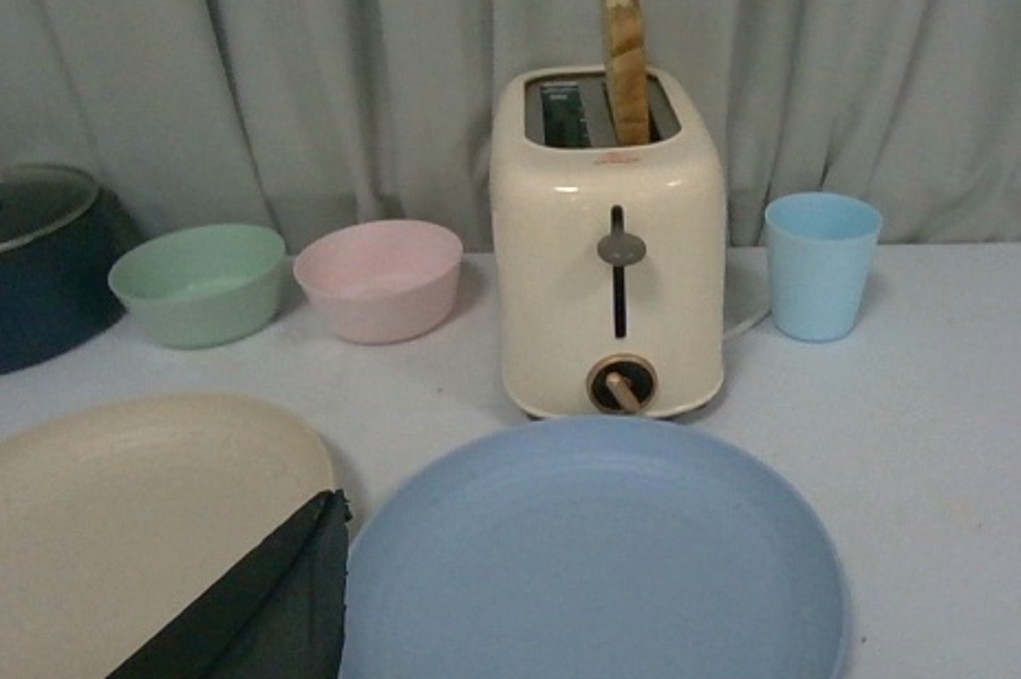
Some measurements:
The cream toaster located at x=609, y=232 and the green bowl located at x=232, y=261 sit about 0.373 metres from each other.
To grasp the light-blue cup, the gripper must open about 0.067 metres.
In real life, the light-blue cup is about 0.109 metres long.
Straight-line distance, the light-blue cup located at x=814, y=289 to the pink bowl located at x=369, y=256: 0.338 metres.
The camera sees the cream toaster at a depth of 0.457 metres.
